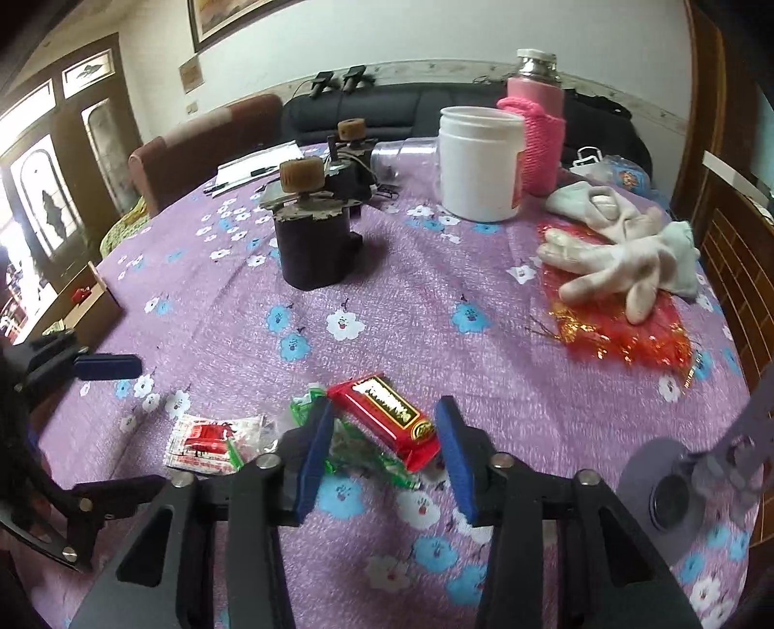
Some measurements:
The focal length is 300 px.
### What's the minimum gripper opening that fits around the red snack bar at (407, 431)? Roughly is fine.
Something like 2 cm.

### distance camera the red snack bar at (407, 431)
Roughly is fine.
It's 12 cm away.

